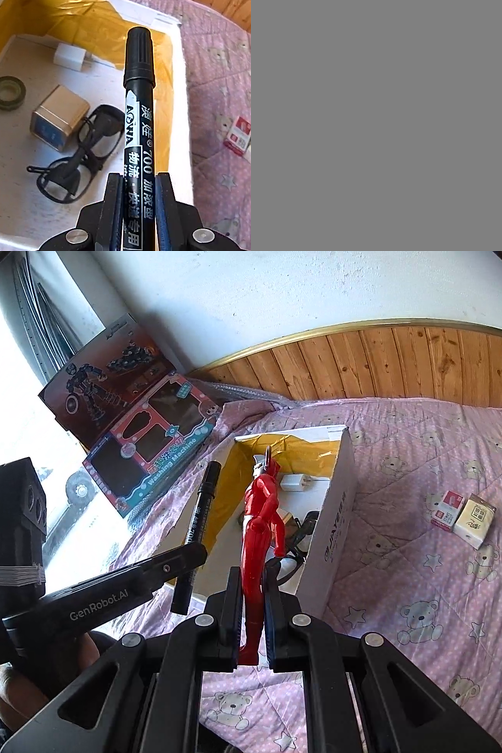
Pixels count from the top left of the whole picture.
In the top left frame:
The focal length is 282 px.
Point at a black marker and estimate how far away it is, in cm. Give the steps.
Pixel: (137, 126)
Endpoints: (124, 164), (154, 164)
Apparent size = 154 - 124 = 30 px
Real size ≈ 1.3 cm
Depth = focal length × real size / apparent size = 282 × 1.3 / 30 = 12.2 cm
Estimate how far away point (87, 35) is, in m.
0.391
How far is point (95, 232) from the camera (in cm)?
8.4
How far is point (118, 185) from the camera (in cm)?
10.8
